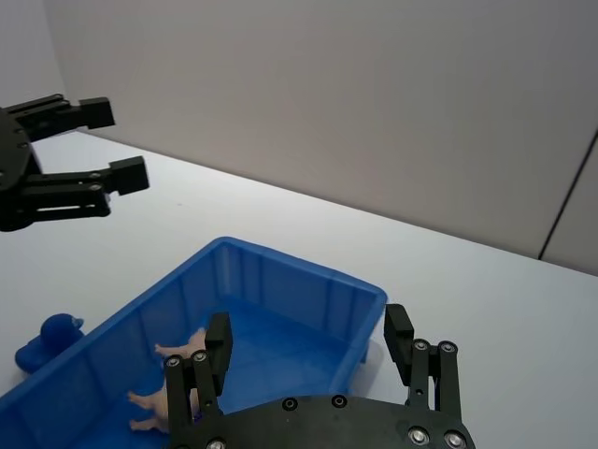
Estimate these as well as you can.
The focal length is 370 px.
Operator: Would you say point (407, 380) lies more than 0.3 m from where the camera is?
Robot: No.
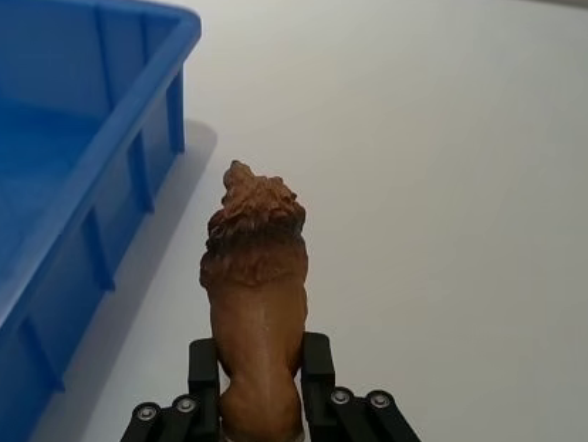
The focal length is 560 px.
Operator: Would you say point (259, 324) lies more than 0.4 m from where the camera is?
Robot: No.
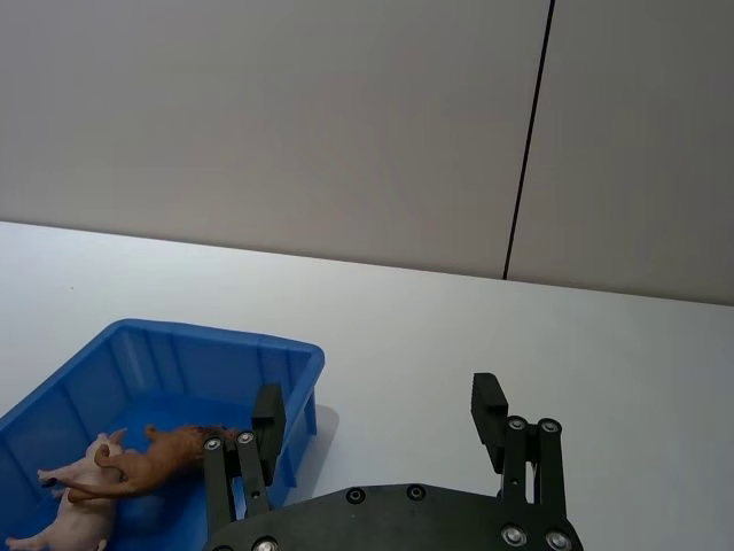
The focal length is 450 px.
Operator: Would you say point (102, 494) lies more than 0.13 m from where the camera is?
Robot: Yes.
